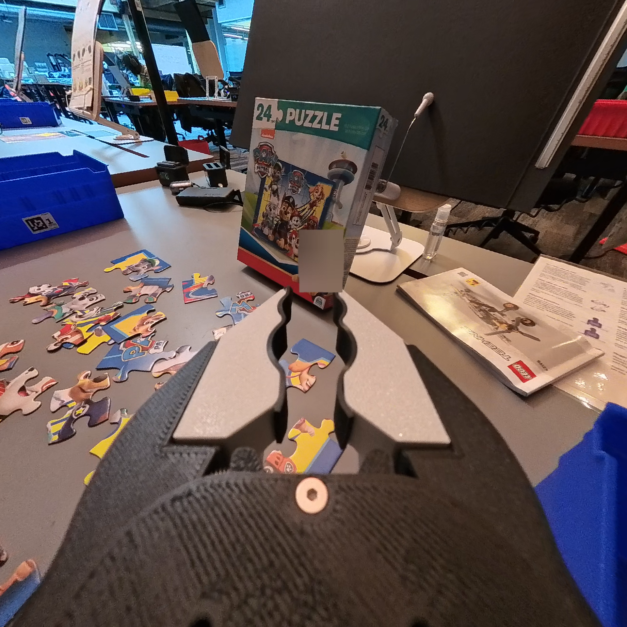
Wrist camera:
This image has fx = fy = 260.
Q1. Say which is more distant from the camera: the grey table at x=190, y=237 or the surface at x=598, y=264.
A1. The surface at x=598, y=264.

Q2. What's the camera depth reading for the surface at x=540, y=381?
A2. 258 millimetres.

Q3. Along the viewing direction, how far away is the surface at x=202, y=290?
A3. 380 millimetres.

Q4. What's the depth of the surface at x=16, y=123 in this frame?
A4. 1456 millimetres.

